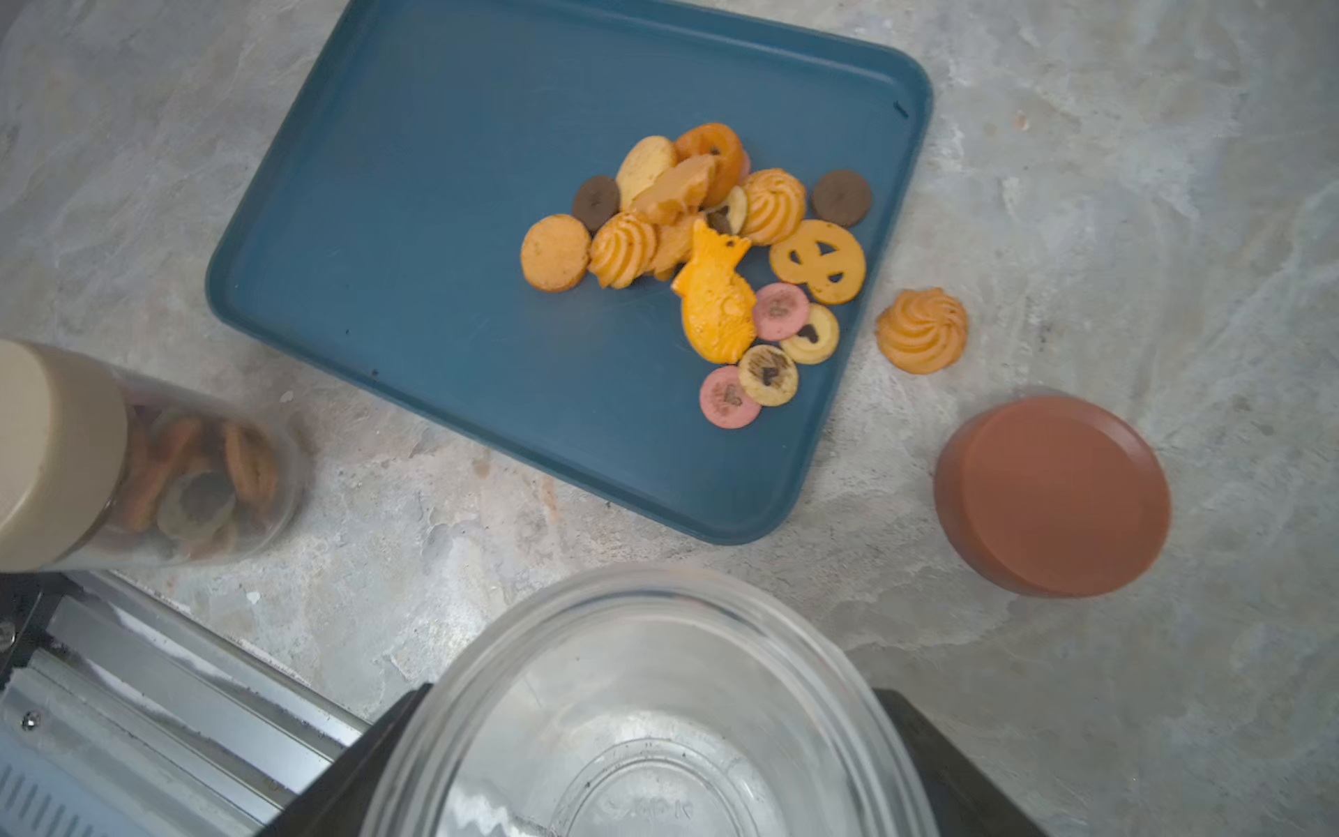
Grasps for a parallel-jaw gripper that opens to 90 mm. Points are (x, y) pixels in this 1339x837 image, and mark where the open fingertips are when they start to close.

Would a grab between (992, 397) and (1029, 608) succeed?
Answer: Yes

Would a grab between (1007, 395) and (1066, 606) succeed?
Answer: Yes

